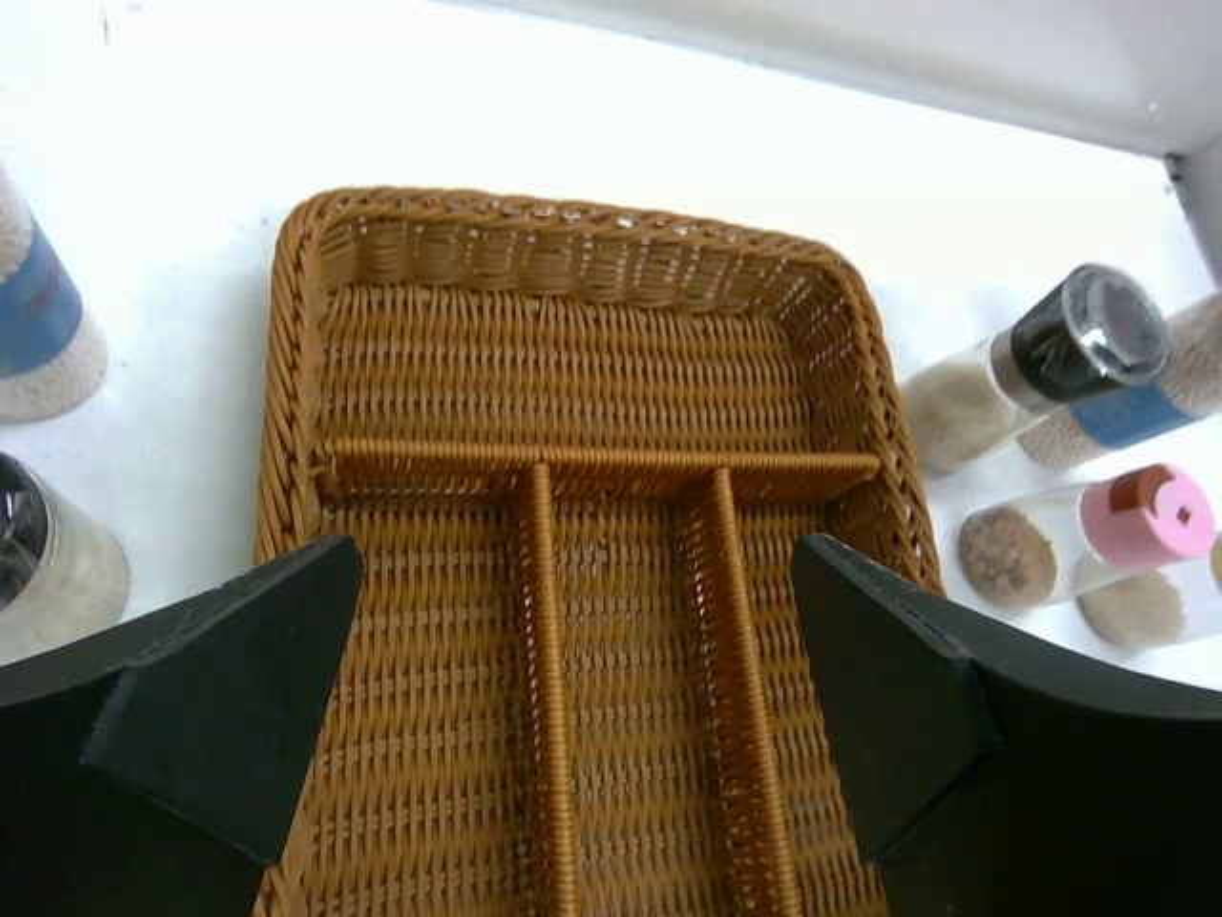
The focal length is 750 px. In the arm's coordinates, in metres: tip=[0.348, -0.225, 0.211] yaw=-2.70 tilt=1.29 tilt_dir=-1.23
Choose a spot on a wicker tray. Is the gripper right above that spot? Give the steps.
Wicker tray: at (575, 419)
Going straight down, the gripper lands at: (444, 671)
Error right in the image ≈ 0.055 m
Error up in the image ≈ 0.126 m
Image right, in the arm's axes = (cos(yaw), sin(yaw)) = (cos(-2.70), sin(-2.70)) = (-0.904, -0.427)
Image up, in the arm's axes = (-sin(yaw), cos(yaw)) = (0.427, -0.904)
Move = error right * image right + error up * image up = 0.055 * (-0.904, -0.427) + 0.126 * (0.427, -0.904) = (0.004, -0.137) m
New position = tip + move = (0.348, -0.225) + (0.004, -0.137) = (0.352, -0.362) m
Length of the move = sqrt(0.004^2 + (-0.137)^2) = 0.137 m
Lined up (within 0.02 m)? 0.137 >= 0.02, so no
